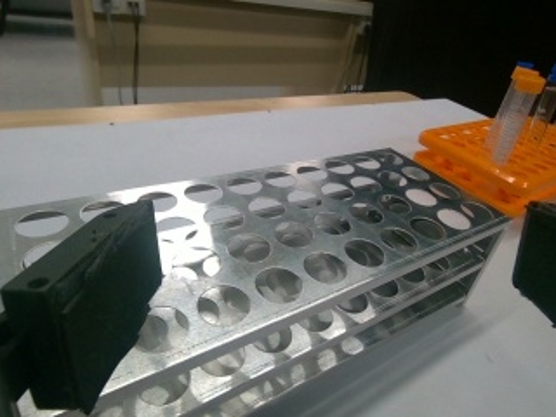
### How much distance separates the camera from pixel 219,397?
14.1cm

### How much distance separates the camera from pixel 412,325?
21.3cm

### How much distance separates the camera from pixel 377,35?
148.1cm

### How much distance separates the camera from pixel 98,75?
150.4cm

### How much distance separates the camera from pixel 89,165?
34.1cm

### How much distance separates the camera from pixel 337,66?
195.4cm

